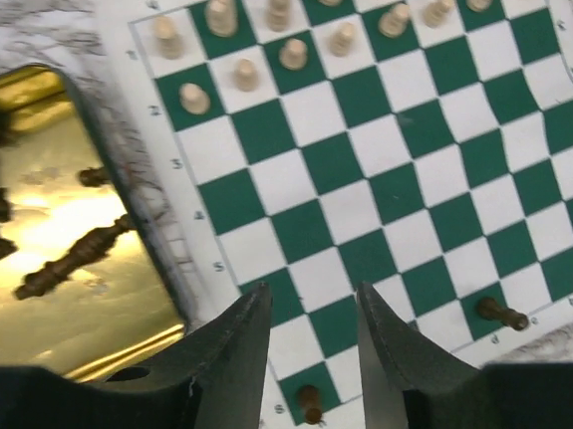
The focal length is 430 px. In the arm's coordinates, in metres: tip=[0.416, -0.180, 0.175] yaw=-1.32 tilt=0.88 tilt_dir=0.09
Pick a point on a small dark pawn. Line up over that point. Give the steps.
Small dark pawn: at (492, 311)
Where the gripper would land: (279, 261)
Offset right in the image ≈ 0.155 m
Offset up in the image ≈ -0.038 m
Image right, in the arm's axes = (cos(yaw), sin(yaw)) = (cos(-1.32), sin(-1.32)) = (0.248, -0.969)
Image up, in the arm's axes = (-sin(yaw), cos(yaw)) = (0.969, 0.248)
Move = offset right × image right + offset up × image up = 0.155 × (0.248, -0.969) + (-0.038) × (0.969, 0.248) = (0.002, -0.160) m
New position = tip + move = (0.416, -0.180) + (0.002, -0.160) = (0.418, -0.340) m
Length of the move = √(0.002² + (-0.160)²) = 0.160 m
Lined up before the move (within 0.02 m)? 0.160 ≥ 0.02, so no
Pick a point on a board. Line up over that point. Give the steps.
Board: at (405, 171)
Where the gripper would land: (279, 261)
Offset right in the image ≈ 0.090 m
Offset up in the image ≈ 0.065 m
Image right, in the arm's axes = (cos(yaw), sin(yaw)) = (cos(-1.32), sin(-1.32)) = (0.248, -0.969)
Image up, in the arm's axes = (-sin(yaw), cos(yaw)) = (0.969, 0.248)
Move = offset right × image right + offset up × image up = 0.090 × (0.248, -0.969) + 0.065 × (0.969, 0.248) = (0.085, -0.071) m
New position = tip + move = (0.416, -0.180) + (0.085, -0.071) = (0.501, -0.251) m
Length of the move = √(0.085² + (-0.071)²) = 0.111 m
Lined up before the move (within 0.02 m)? 0.111 ≥ 0.02, so no
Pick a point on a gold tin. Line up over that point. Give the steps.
Gold tin: at (82, 330)
Where the gripper would land: (279, 261)
Offset right in the image ≈ -0.128 m
Offset up in the image ≈ -0.044 m
Image right, in the arm's axes = (cos(yaw), sin(yaw)) = (cos(-1.32), sin(-1.32)) = (0.248, -0.969)
Image up, in the arm's axes = (-sin(yaw), cos(yaw)) = (0.969, 0.248)
Move = offset right × image right + offset up × image up = -0.128 × (0.248, -0.969) + (-0.044) × (0.969, 0.248) = (-0.074, 0.113) m
New position = tip + move = (0.416, -0.180) + (-0.074, 0.113) = (0.342, -0.067) m
Length of the move = √((-0.074)² + 0.113²) = 0.135 m
Lined up before the move (within 0.02 m)? 0.135 ≥ 0.02, so no
